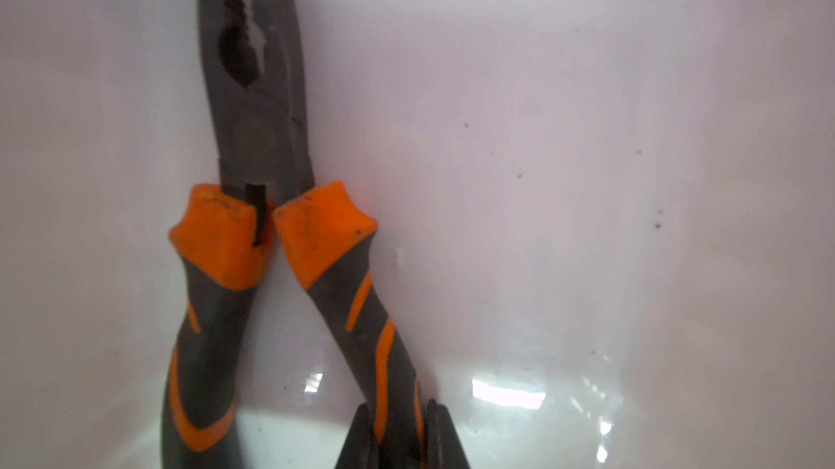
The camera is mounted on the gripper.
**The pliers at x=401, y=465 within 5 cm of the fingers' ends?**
Yep.

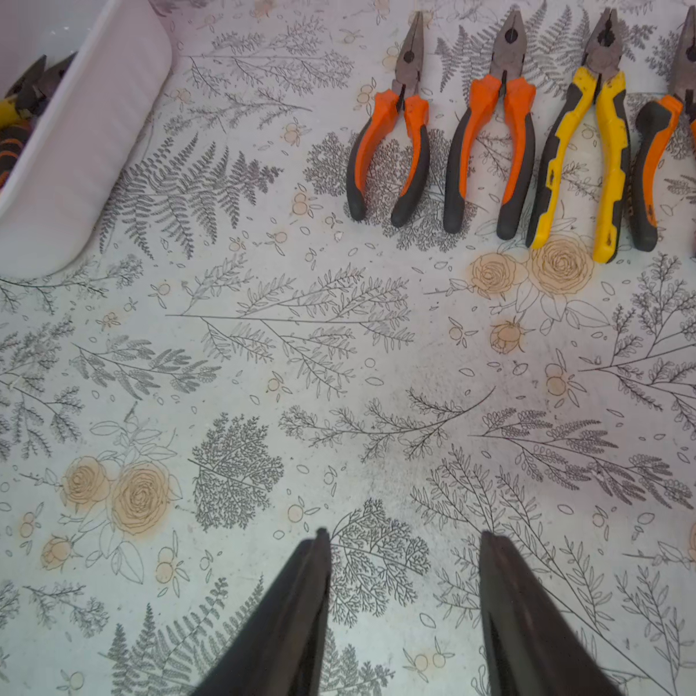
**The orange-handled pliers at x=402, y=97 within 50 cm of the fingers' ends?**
Yep.

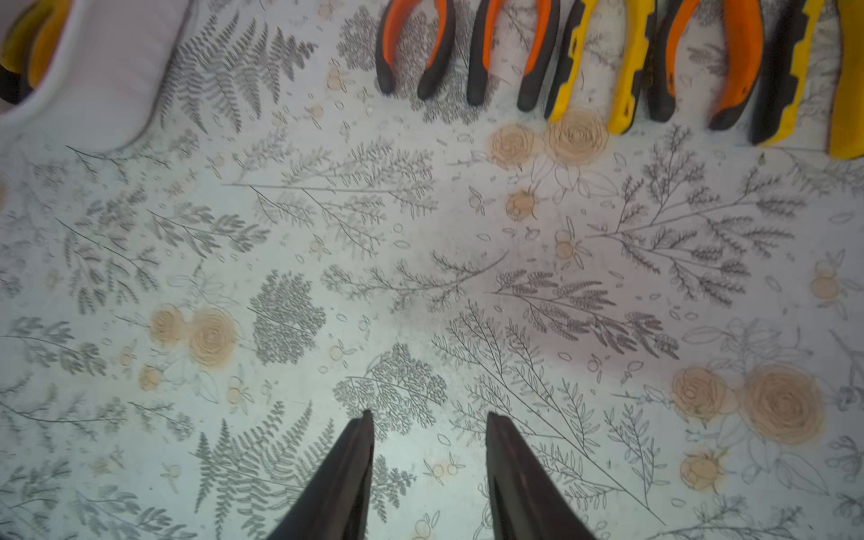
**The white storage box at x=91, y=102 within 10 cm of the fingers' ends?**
Nope.

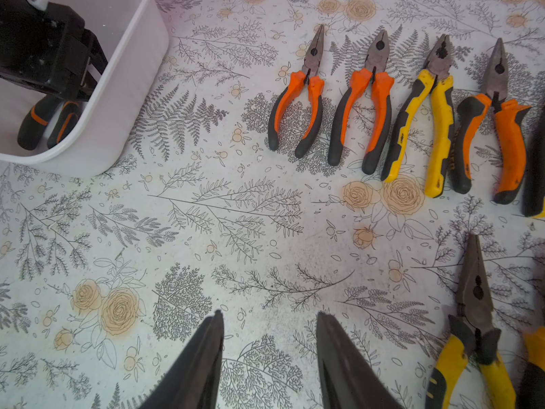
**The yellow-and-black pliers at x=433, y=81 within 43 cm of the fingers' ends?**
Yep.

